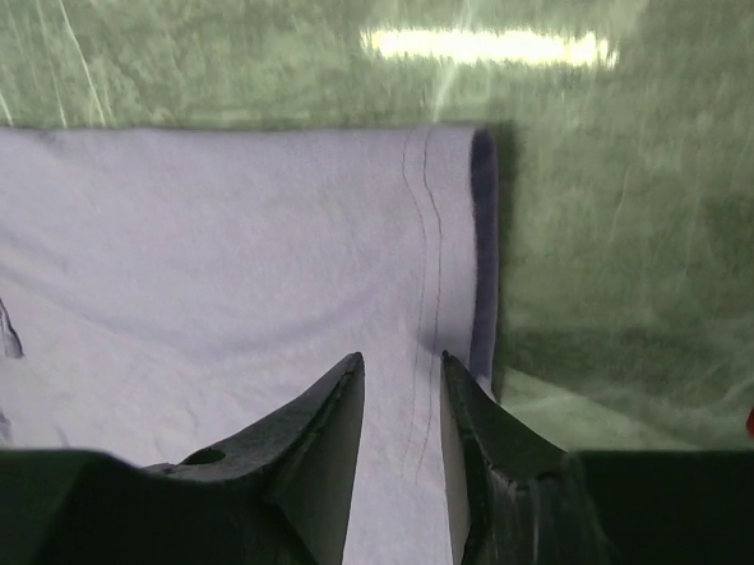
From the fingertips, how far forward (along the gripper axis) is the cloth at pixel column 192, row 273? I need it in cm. 7.4cm along the approach axis.
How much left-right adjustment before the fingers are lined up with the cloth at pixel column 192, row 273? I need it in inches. Looks like 3.9in left.
